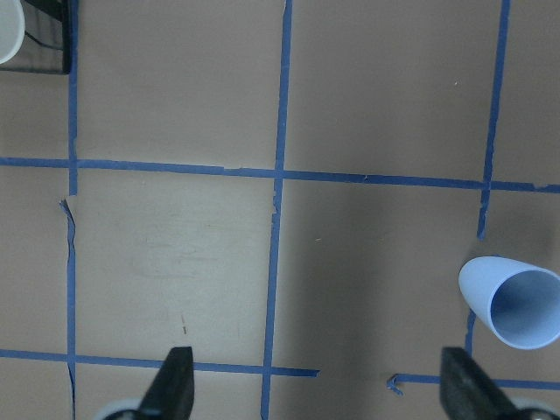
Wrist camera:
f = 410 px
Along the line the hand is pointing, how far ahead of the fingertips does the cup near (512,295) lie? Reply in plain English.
0.295 m forward.
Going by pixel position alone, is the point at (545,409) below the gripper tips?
Yes.
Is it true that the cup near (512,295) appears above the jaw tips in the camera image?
Yes.
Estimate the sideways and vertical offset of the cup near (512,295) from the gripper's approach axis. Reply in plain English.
The sideways and vertical offset from the gripper's axis to the cup near (512,295) is 0.246 m to the right and 0.071 m down.
